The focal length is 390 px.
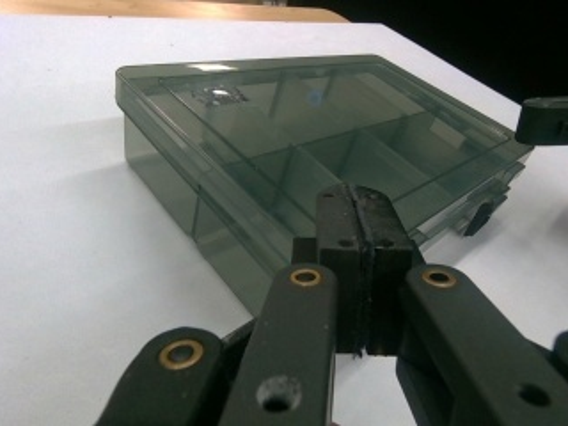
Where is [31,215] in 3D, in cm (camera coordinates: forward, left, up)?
(15.9, 10.0, -0.1)

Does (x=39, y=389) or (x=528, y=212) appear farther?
(x=528, y=212)

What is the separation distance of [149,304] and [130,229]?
0.124ft

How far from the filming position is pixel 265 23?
1.355 ft

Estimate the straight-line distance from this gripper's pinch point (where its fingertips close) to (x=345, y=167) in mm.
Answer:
103

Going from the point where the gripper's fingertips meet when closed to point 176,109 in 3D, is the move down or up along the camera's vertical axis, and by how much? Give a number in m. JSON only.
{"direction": "up", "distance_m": 0.045}

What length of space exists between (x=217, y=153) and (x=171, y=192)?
3.1 cm

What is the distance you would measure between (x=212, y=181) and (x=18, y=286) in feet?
0.245

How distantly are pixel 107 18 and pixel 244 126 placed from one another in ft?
0.709

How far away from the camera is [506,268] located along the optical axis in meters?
0.216

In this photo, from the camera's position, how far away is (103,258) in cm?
15.3

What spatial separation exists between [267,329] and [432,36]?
1.130 metres

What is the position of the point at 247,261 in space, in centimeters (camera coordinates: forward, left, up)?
(14.0, 1.3, -1.8)

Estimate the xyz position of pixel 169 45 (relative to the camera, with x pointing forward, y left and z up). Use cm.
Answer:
(30.9, 9.0, 13.2)

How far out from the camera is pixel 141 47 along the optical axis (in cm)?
29.2

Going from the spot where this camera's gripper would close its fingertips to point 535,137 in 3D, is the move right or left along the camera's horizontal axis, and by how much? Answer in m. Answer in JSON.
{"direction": "right", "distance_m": 0.126}

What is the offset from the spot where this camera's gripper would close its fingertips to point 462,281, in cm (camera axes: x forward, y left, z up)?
(-4.0, -1.7, -1.1)

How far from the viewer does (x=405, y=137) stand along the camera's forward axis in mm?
238

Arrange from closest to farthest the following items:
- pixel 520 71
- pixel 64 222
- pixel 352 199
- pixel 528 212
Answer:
pixel 352 199 → pixel 64 222 → pixel 528 212 → pixel 520 71

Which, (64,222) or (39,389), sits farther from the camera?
(64,222)

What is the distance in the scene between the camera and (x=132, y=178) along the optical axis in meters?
0.188

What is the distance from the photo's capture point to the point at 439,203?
0.164m

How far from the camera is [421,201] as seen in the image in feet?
0.527

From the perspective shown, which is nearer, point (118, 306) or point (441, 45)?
point (118, 306)

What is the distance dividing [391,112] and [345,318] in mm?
190

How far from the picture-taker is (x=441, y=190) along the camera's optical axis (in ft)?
0.559

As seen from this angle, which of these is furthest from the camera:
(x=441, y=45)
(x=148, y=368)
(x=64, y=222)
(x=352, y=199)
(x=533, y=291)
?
(x=441, y=45)
